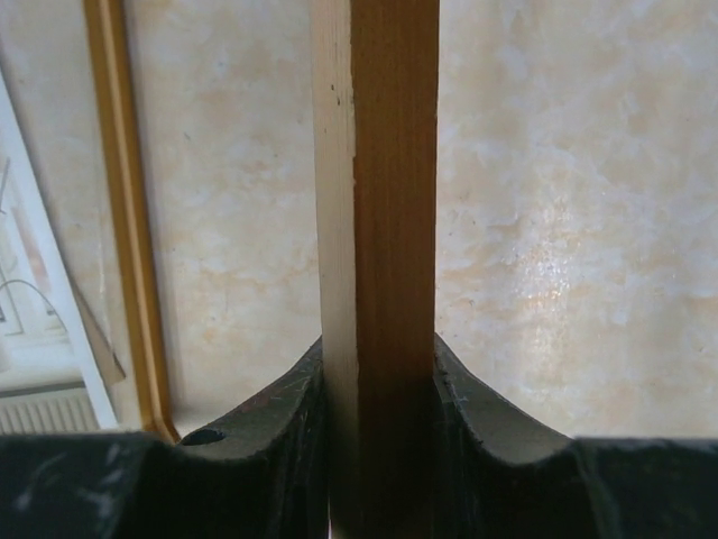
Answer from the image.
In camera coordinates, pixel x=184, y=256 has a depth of 380 mm.
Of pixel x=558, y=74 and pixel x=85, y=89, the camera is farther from pixel x=85, y=89.
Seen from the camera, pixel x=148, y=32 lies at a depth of 345 mm.
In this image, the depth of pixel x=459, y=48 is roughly 312 mm.
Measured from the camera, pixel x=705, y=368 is 330 mm away.
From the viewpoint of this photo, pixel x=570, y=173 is 317 mm away.
